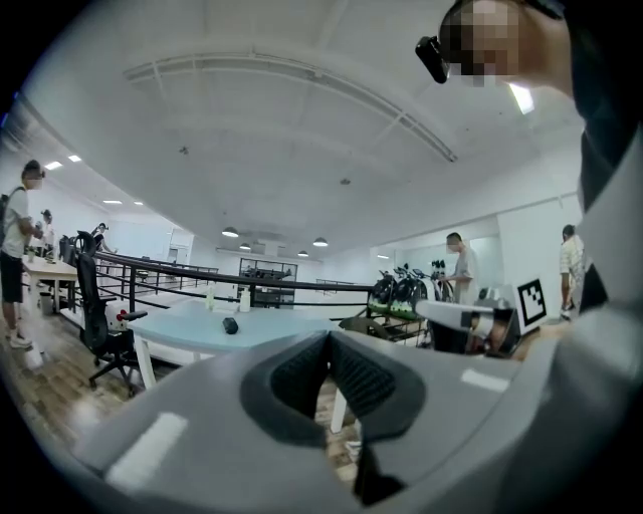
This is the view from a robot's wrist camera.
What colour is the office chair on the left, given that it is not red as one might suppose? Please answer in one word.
Black

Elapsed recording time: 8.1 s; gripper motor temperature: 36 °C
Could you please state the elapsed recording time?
8.1 seconds

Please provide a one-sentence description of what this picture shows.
A wide-angle view from a gripper with dark jaws shows a bright white room with a pale table, a black office chair, a railed-off area and several people standing around.

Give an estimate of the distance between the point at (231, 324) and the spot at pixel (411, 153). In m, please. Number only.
3.81

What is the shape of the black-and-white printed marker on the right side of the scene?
The marker is square.

